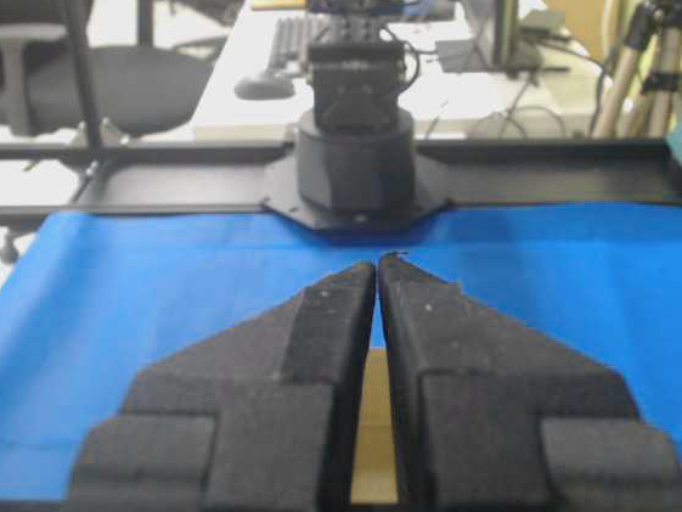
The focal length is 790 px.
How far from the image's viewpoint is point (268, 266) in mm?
623

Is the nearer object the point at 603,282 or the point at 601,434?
the point at 601,434

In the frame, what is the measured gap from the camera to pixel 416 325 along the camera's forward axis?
11.1 centimetres

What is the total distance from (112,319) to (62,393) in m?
0.080

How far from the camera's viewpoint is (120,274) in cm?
61.3

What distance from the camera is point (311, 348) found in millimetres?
106

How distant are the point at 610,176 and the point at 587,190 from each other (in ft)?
0.138

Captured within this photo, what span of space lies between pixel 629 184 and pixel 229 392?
70.0 centimetres

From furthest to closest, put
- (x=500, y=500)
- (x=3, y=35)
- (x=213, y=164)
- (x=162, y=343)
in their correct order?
(x=3, y=35), (x=213, y=164), (x=162, y=343), (x=500, y=500)

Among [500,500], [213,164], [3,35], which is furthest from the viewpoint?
[3,35]

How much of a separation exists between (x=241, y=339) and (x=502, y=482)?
1.59 inches

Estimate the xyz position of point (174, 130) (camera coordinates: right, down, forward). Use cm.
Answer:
(-33.0, -24.9, 158.2)

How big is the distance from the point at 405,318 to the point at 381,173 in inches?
21.33

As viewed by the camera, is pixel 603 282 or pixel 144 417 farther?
pixel 603 282

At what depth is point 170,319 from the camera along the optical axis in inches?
22.15

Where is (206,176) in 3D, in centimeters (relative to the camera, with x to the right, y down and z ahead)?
(-13.2, -7.8, 77.9)

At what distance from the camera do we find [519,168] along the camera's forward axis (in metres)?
0.760

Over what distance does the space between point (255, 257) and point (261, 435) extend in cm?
55.6

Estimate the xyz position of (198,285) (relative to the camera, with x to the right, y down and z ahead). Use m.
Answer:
(-0.107, 0.022, 0.601)

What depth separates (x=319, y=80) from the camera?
0.624 m

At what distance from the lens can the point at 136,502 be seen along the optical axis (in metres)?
0.081

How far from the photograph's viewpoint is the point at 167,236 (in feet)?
2.184

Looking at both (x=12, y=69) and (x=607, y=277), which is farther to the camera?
(x=12, y=69)
